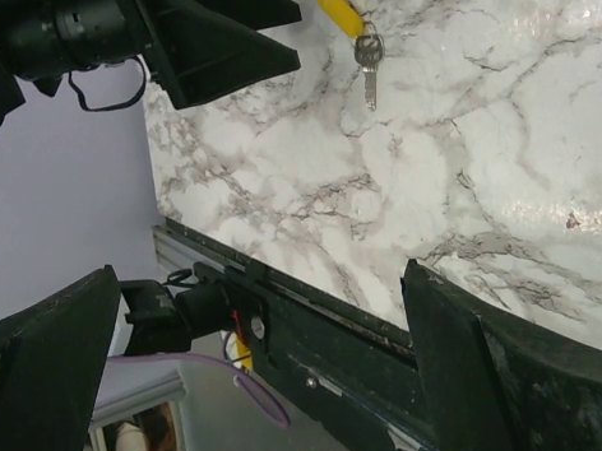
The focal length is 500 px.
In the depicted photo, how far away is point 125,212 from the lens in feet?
2.800

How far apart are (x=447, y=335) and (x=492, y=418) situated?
25mm

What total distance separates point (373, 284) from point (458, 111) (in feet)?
0.532

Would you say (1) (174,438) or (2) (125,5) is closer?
(2) (125,5)

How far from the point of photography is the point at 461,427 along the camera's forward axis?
0.351 feet

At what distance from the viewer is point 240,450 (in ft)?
2.454

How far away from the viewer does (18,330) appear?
0.093 metres

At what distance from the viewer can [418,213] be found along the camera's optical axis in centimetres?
35.2

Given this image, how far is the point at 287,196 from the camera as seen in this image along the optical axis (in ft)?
1.615

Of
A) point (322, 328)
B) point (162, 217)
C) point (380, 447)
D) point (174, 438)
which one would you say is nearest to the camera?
point (380, 447)

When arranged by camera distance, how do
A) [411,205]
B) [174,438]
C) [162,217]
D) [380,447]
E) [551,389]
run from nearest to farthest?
[551,389]
[411,205]
[380,447]
[162,217]
[174,438]

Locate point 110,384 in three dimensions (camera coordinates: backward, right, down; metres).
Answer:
(-0.881, -0.339, 0.281)

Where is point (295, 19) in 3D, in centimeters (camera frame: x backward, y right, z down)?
(-38.5, -0.5, -16.1)

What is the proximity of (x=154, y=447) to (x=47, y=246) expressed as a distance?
2058 mm

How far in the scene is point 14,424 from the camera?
0.293 feet

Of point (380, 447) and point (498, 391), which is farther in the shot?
point (380, 447)

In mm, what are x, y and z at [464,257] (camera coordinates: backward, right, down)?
(-328, 105, 21)

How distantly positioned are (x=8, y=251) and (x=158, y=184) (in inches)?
9.94

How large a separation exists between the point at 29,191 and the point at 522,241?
0.725 m

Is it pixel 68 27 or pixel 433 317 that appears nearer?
pixel 433 317

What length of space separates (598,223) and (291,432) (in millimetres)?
446

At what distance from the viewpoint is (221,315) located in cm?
62.9

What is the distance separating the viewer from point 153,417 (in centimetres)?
248.9
